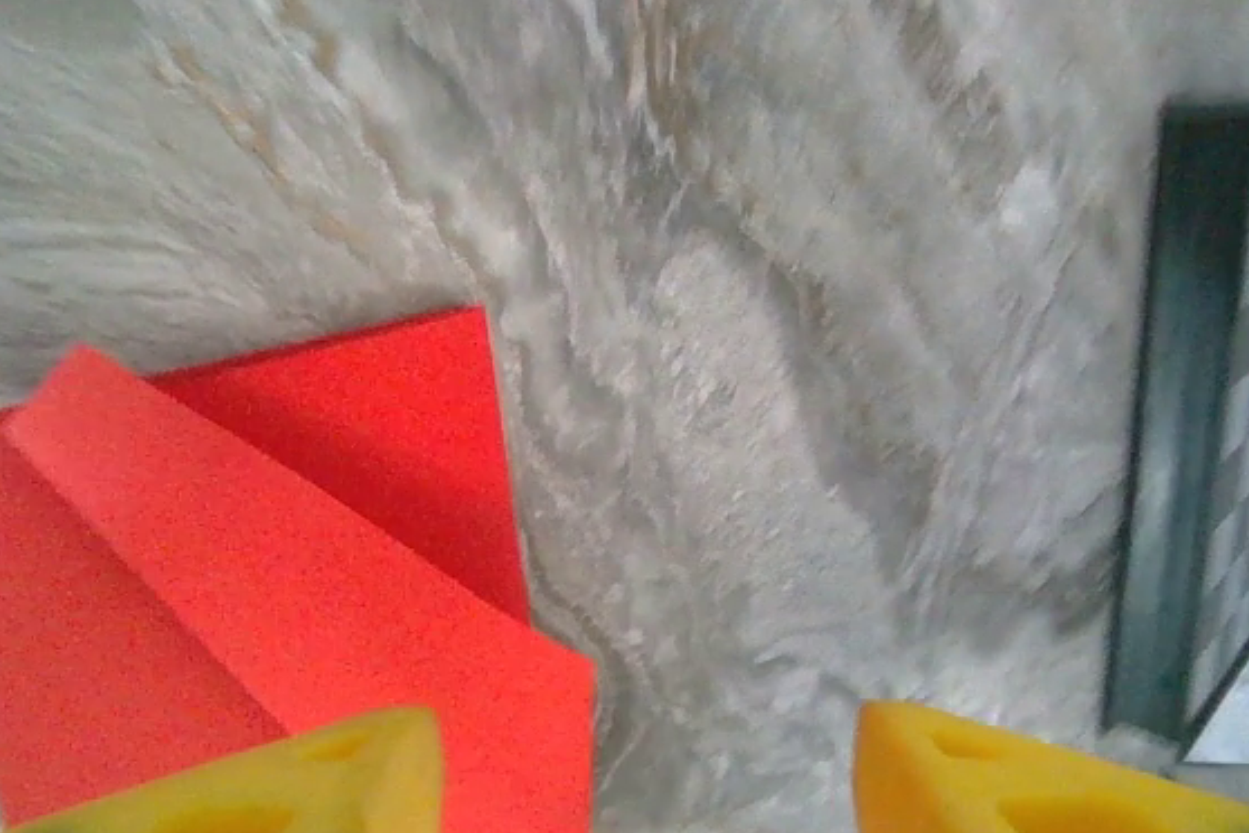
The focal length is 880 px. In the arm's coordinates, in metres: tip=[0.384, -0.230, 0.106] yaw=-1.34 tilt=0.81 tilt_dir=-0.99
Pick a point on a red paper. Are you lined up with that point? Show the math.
Red paper: at (90, 695)
Spot straight below the gripper: (317, 565)
Error right in the image ≈ -0.033 m
Error up in the image ≈ -0.016 m
Image right, in the arm's axes = (cos(yaw), sin(yaw)) = (cos(-1.34), sin(-1.34)) = (0.229, -0.973)
Image up, in the arm's axes = (-sin(yaw), cos(yaw)) = (0.973, 0.229)
Move = error right × image right + error up × image up = -0.033 × (0.229, -0.973) + (-0.016) × (0.973, 0.229) = (-0.023, 0.028) m
Goal = tip + move = (0.384, -0.230) + (-0.023, 0.028) = (0.361, -0.202) m
Length of the move = √((-0.023)² + 0.028²) = 0.036 m
Lined up (within 0.02 m)? 0.036 ≥ 0.02, so no
